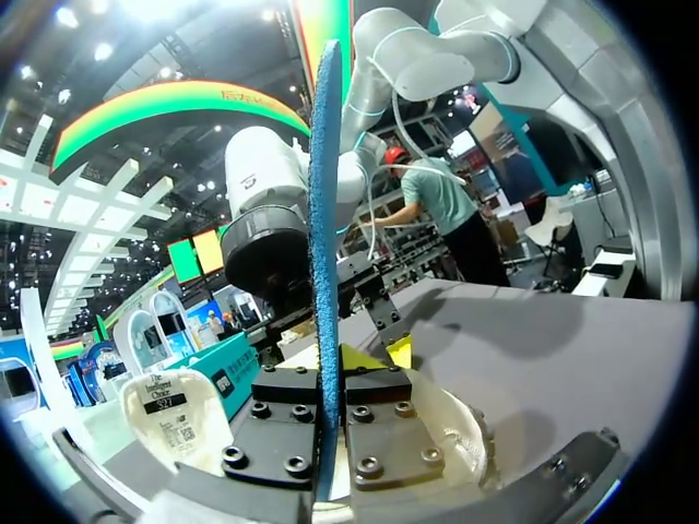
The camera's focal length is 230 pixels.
Operator: Report the depth difference of the spot at pixel (201, 132) with respect to the insole at pixel (324, 218).
Robot: roughly 12.5 feet
Operator: I'd like to know how much farther the spot at pixel (531, 260) is than the spot at pixel (328, 216) from where the camera is.
Robot: roughly 6.5 feet
Operator: Which is nearer in depth, the spot at pixel (433, 265) or the shoe tongue at pixel (180, 419)?
Robot: the shoe tongue at pixel (180, 419)
Operator: Which sits further from the lens, the spot at pixel (293, 104) or the spot at pixel (229, 119)?
Robot: the spot at pixel (293, 104)
Operator: Tell me how far into the scene the spot at pixel (211, 282) sits, measured from the camera.
Robot: roughly 21.4 feet
Operator: How far is the spot at pixel (433, 265) located from the insole at pixel (324, 218)?
Robot: roughly 8.2 feet
